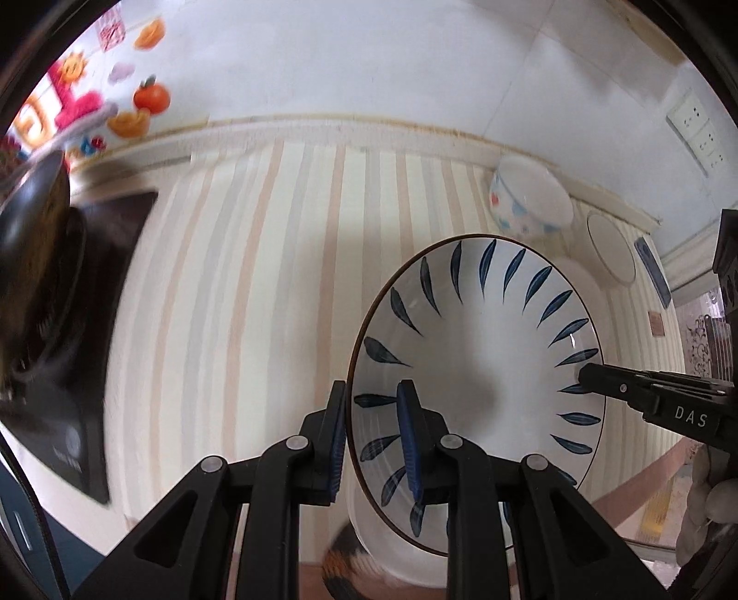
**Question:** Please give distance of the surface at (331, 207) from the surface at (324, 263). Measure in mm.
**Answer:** 70 mm

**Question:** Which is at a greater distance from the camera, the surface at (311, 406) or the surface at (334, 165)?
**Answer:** The surface at (334, 165)

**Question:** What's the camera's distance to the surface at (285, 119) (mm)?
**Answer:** 285 mm

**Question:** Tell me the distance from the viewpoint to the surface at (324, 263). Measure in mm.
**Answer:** 277 mm

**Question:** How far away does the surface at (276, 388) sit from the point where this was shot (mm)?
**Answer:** 230 mm

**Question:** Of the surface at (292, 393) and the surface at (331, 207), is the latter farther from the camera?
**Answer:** Yep

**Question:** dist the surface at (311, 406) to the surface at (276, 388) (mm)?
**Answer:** 35 mm

